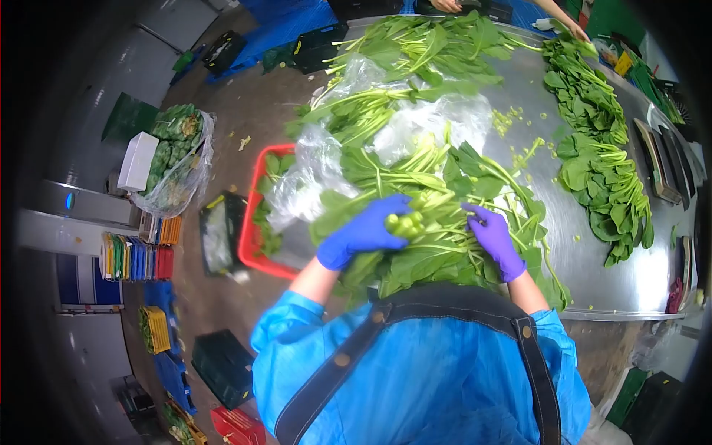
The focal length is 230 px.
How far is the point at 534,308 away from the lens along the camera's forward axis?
32.2 cm

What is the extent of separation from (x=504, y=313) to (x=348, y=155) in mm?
480

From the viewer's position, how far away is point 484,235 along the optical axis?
0.367 meters

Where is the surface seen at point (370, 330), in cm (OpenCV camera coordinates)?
(0.5, 10.1, 23.6)

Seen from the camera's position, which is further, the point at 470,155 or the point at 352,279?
the point at 470,155

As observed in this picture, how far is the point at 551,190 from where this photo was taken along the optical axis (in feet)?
1.486

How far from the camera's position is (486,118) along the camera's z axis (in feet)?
1.610

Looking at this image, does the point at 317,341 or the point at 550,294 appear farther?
the point at 550,294

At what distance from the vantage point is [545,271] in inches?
17.47

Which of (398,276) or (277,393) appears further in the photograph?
(398,276)

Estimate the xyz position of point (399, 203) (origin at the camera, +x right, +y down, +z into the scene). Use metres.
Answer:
(0.053, -0.054, 0.357)

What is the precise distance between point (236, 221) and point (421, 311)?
1.734m

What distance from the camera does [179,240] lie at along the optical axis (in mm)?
2073

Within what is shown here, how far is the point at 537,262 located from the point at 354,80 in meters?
0.724

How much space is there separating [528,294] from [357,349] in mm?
323

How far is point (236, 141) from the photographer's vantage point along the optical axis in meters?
1.782

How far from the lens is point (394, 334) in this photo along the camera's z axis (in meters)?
0.229

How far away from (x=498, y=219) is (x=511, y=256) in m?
0.071

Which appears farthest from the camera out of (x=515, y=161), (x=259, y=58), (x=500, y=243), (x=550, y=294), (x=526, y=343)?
(x=259, y=58)

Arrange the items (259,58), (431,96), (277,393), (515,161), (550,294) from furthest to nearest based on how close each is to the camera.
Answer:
(259,58)
(431,96)
(515,161)
(550,294)
(277,393)

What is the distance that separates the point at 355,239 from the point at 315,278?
0.291 ft

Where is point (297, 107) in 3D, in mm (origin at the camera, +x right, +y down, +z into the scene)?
(-543, -1023, 1534)

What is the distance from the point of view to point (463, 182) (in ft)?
1.698
